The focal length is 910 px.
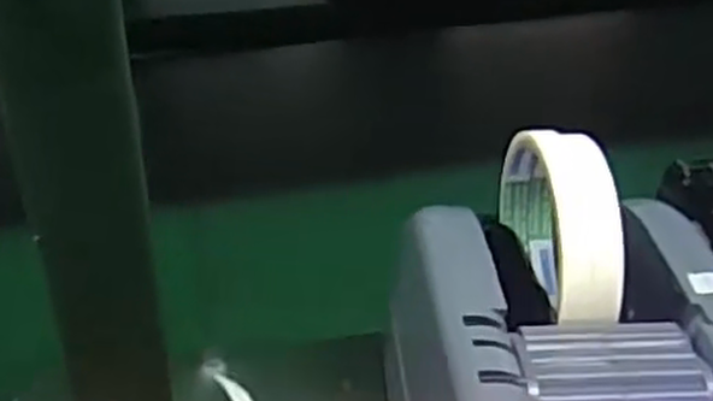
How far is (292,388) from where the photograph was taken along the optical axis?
1.446 ft

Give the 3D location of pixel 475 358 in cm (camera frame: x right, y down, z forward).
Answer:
(3.7, 4.9, 29.0)

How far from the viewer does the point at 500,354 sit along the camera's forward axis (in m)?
0.30

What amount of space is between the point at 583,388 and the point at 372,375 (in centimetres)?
16.6

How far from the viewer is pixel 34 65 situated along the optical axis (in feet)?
0.93

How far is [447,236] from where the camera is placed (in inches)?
13.53

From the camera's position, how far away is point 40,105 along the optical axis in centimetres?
29.3

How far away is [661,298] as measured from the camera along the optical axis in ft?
1.11

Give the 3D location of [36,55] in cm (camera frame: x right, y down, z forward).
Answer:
(-10.1, -4.5, 28.2)

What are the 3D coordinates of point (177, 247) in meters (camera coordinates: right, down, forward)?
(-0.101, 0.026, 0.514)

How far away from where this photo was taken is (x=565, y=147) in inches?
12.94

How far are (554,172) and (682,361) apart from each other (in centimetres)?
7.3

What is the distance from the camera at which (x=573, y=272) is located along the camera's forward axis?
0.31 metres

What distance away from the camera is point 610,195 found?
31.2 centimetres

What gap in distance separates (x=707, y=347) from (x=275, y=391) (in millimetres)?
207
